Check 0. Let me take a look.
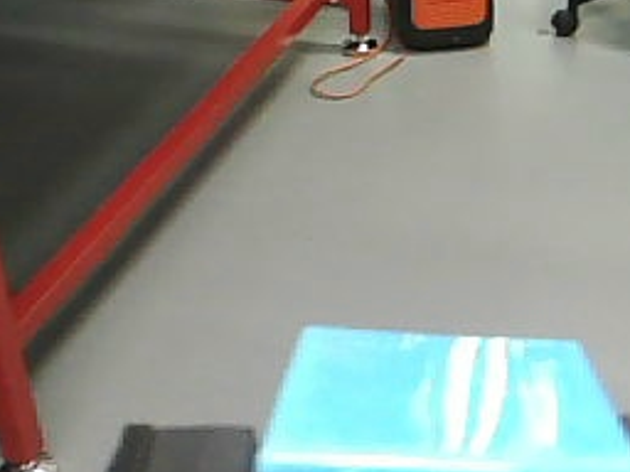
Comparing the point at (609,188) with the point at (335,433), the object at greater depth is the point at (609,188).
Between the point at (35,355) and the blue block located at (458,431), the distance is 1.8 meters.
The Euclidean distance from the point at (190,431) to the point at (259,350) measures 1.7 meters.
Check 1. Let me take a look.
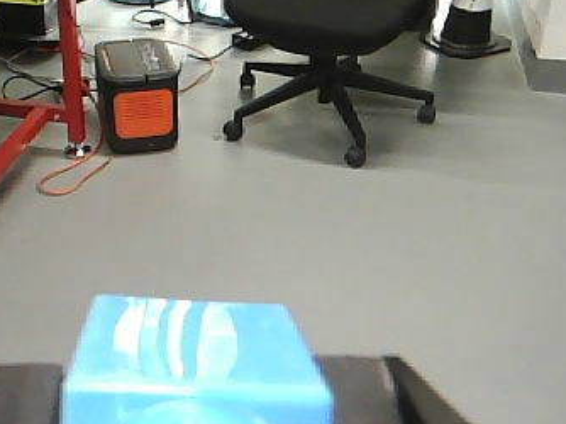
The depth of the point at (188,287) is 1.9 meters.
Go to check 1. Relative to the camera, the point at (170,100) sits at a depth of 2.3 meters.
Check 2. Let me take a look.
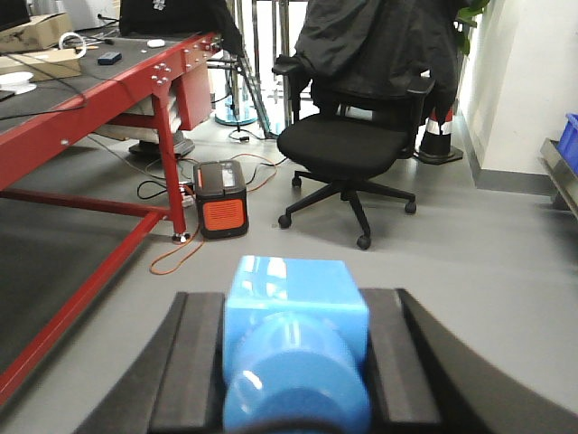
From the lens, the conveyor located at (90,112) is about 1.3 meters away.
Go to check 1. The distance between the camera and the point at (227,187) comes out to 2.3 meters.
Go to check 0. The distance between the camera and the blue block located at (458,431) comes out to 0.1 meters.
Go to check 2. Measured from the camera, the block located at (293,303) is 0.1 meters away.
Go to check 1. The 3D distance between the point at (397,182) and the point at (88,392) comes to 2.3 meters.
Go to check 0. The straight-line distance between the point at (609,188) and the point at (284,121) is 0.7 meters.
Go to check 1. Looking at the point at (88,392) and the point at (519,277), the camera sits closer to the point at (88,392).
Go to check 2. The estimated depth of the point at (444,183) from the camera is 2.3 meters.
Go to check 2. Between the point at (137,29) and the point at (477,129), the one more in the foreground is the point at (137,29).
